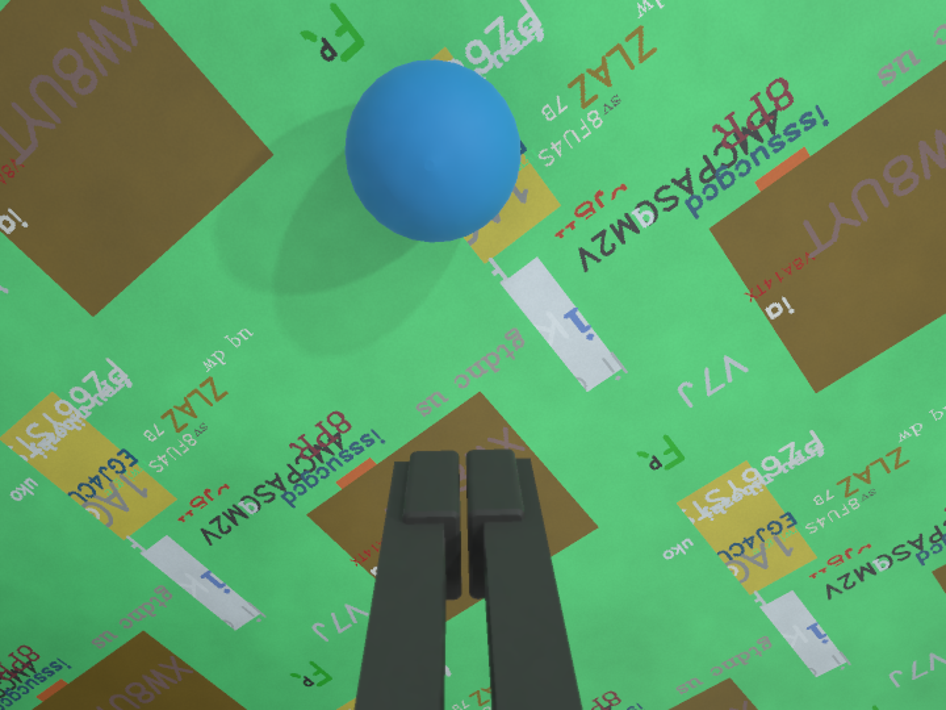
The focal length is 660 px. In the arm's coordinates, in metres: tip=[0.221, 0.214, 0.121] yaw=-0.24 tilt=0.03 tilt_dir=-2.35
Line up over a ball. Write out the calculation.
Ball: pixel (432, 150)
Where the gripper would land: (464, 256)
Error right in the image ≈ -0.007 m
Error up in the image ≈ 0.040 m
Image right, in the arm's axes = (cos(yaw), sin(yaw)) = (cos(-0.24), sin(-0.24)) = (0.971, -0.238)
Image up, in the arm's axes = (-sin(yaw), cos(yaw)) = (0.238, 0.971)
Move = error right × image right + error up × image up = -0.007 × (0.971, -0.238) + 0.040 × (0.238, 0.971) = (0.003, 0.041) m
New position = tip + move = (0.221, 0.214) + (0.003, 0.041) = (0.224, 0.255) m
Distance to move = √(0.003² + 0.041²) = 0.041 m
Lined up already (within 0.02 m)? 0.041 ≥ 0.02, so no
